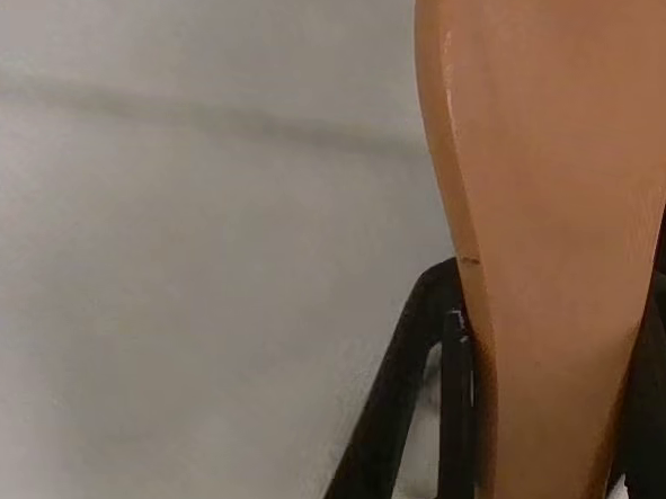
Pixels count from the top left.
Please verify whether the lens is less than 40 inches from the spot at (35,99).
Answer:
yes
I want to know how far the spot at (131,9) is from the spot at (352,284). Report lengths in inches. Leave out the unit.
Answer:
11.3
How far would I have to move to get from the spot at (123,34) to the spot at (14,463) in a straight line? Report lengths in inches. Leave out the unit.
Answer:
15.3
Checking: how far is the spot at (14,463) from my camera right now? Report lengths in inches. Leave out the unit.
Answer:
27.9
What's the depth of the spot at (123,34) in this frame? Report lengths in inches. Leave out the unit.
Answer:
26.2
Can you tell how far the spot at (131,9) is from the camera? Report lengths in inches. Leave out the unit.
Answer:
26.1
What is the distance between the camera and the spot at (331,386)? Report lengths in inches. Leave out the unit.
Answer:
26.0
